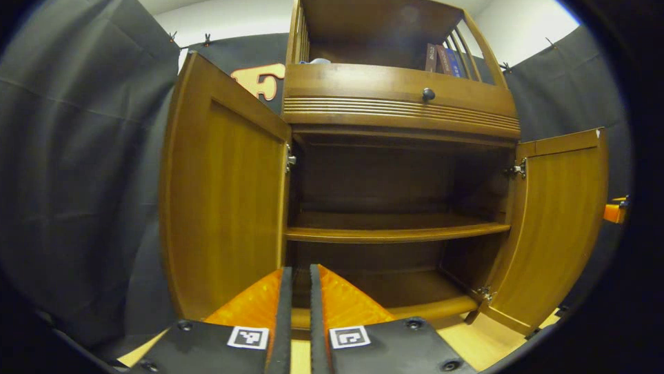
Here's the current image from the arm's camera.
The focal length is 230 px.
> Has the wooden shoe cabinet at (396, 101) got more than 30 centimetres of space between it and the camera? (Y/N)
Y
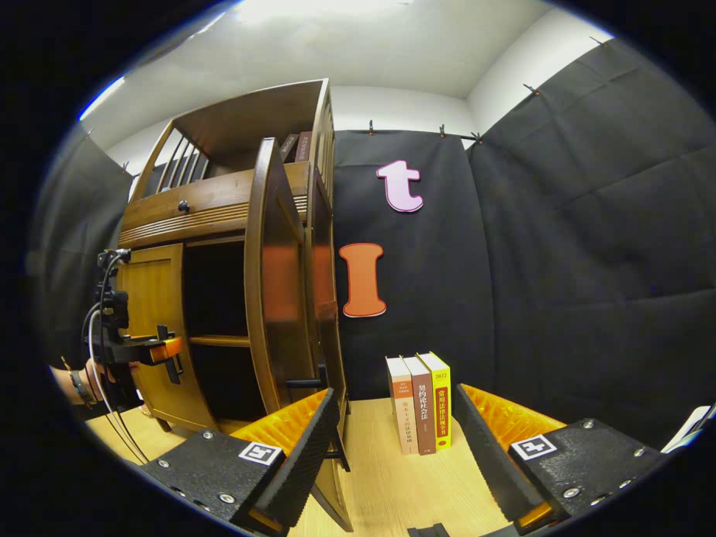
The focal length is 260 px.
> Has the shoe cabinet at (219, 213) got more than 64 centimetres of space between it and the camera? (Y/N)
N
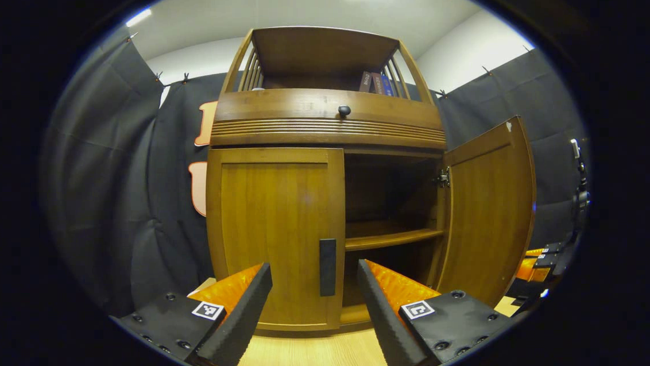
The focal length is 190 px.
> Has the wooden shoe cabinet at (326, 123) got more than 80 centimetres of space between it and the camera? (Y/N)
N
